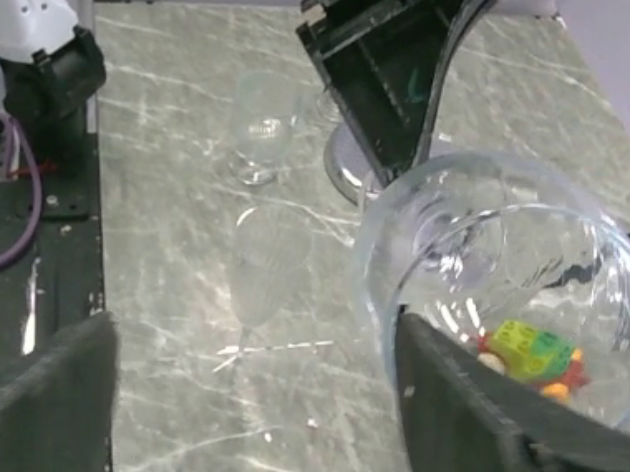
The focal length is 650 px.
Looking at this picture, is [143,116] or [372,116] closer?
[372,116]

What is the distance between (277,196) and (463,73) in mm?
361

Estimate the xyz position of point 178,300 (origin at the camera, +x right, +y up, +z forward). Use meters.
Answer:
(-0.133, -0.063, 0.625)

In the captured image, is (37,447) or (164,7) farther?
(164,7)

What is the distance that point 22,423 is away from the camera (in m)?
0.09

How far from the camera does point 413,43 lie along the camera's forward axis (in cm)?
31.2

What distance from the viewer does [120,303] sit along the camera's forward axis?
1.997 ft

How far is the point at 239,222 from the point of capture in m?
0.69

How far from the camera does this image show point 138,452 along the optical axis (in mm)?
537

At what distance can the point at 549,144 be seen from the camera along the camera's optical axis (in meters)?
0.87

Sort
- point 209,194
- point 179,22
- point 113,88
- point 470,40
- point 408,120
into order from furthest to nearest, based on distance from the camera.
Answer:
point 470,40, point 179,22, point 113,88, point 209,194, point 408,120

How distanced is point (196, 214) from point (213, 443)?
24.3 cm

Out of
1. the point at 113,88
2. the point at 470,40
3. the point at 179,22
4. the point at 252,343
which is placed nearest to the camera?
the point at 252,343

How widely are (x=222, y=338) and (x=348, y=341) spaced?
124mm

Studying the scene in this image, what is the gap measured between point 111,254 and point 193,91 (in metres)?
0.25

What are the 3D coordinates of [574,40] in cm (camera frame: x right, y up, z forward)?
(39.6, 29.9, 102.3)

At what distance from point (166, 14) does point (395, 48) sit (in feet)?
2.04

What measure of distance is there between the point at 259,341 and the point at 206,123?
282 millimetres

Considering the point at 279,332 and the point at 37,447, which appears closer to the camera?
the point at 37,447

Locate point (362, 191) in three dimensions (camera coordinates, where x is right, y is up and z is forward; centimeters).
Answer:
(5.2, 5.0, 73.3)

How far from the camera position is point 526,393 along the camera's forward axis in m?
0.10

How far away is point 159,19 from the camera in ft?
2.77

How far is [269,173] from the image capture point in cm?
73.7
